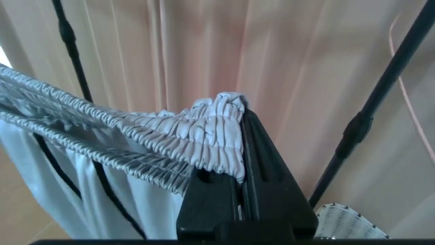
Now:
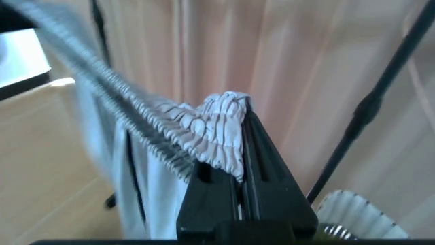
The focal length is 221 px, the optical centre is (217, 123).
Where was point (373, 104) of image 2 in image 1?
[363, 124]
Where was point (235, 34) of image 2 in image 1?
[216, 45]
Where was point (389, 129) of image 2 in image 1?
[376, 138]
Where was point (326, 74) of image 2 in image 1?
[311, 85]
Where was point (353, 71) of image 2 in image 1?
[339, 81]
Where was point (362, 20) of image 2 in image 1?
[345, 30]
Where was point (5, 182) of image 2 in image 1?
out of view
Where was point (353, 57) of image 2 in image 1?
[337, 67]
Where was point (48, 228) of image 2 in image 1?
out of view
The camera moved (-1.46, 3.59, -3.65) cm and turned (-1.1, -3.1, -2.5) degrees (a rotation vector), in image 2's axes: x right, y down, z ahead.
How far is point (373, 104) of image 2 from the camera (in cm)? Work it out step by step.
Same point in image 1: (363, 124)
Lens distortion: small
Corrected for the turn = (363, 124) rotated by (1.1, 3.1, 2.5) degrees = (381, 127)
Disparity in y = 127 - 104 = 23 px
Pixels from centre = 127 - 123 = 4 px
Depth = (focal length × move down - pixels from centre × move ahead) / disparity = (221 × 3.59 - 4 × (-3.65)) / 23 = (793.39 - (-14.6)) / 23 = 807.99 / 23 = 35.1 cm
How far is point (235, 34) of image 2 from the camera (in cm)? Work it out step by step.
Same point in image 1: (216, 45)
Lens distortion: small
Corrected for the turn = (216, 45) rotated by (1.1, 3.1, 2.5) degrees = (232, 40)
Disparity in y = 40 - 34 = 6 px, too small to triangulate
Estimated depth ≈ 72.7 cm
